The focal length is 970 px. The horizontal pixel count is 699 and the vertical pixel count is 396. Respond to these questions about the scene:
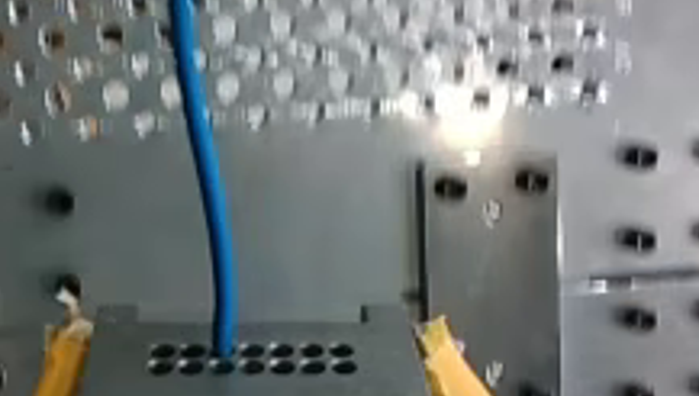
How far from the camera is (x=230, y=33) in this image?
1.101ft

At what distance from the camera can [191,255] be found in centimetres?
34.3

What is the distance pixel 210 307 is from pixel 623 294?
15.5 cm

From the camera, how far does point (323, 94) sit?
345 mm

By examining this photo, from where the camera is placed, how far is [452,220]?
1.174 feet

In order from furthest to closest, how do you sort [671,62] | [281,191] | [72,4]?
[671,62] > [281,191] > [72,4]

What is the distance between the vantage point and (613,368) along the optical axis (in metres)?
0.38

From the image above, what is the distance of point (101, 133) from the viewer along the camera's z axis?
331 millimetres

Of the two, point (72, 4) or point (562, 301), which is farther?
point (562, 301)

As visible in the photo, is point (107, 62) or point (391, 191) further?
point (391, 191)

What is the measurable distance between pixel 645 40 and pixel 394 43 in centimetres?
9.2

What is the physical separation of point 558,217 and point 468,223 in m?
0.03

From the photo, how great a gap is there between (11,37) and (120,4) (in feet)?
0.13

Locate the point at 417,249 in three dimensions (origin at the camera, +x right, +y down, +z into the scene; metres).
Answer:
(0.025, 0.019, 0.361)

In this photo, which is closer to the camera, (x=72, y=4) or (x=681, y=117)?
(x=72, y=4)

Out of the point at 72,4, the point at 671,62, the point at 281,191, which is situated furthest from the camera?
the point at 671,62

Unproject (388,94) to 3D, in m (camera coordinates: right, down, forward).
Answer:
(0.014, -0.037, 0.350)

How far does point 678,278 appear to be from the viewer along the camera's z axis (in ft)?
1.26

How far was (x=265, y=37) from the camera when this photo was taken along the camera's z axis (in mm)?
338

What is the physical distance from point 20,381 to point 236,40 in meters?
0.14

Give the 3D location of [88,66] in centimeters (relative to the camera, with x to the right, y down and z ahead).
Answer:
(-9.0, -4.6, 32.8)

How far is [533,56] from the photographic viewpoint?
14.15 inches

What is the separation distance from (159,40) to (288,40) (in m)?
0.04
